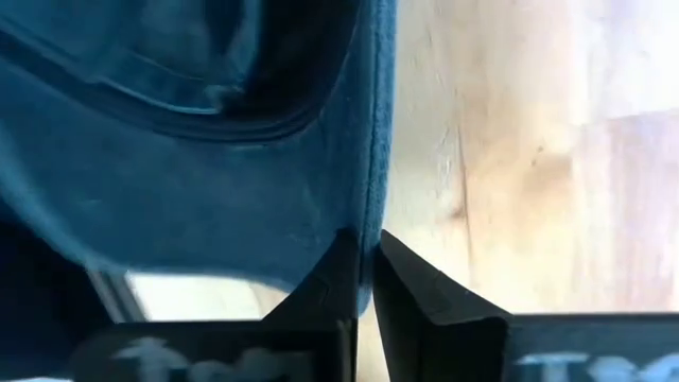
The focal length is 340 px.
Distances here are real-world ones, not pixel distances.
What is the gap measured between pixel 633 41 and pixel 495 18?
5.4 centimetres

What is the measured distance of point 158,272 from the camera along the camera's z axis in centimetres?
17.8

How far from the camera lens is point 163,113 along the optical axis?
151 millimetres

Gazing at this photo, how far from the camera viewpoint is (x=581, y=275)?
170mm

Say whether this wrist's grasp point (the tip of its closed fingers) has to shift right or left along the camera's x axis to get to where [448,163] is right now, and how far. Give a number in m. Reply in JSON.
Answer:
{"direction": "right", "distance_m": 0.040}

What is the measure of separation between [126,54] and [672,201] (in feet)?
0.802

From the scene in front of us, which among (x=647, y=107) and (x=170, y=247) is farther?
(x=170, y=247)

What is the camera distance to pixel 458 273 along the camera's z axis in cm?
17.7

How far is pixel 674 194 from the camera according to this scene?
0.152 m

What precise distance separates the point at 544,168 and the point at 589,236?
42 mm

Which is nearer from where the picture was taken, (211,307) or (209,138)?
(209,138)

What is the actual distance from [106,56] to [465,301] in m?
0.162

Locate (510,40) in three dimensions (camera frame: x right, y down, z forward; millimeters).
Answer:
(70, -61, 138)

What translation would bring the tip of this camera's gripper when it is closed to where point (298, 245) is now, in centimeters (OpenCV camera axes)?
(-2.9, 0.7, 5.4)

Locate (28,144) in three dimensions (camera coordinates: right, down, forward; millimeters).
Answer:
(-140, -21, 154)

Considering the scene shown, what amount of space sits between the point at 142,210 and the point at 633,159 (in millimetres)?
225

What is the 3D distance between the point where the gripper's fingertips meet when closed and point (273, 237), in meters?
0.070

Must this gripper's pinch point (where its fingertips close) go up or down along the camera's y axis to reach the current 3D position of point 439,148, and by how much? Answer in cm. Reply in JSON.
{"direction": "up", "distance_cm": 3.8}

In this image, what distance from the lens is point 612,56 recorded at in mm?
136

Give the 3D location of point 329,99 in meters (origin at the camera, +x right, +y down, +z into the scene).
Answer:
(-0.003, -0.036, 0.135)

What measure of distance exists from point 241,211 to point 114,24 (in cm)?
9.2

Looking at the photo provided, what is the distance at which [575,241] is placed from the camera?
164 mm

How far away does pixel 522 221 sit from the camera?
0.164m

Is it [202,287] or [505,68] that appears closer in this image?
[505,68]

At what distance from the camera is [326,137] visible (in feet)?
0.461
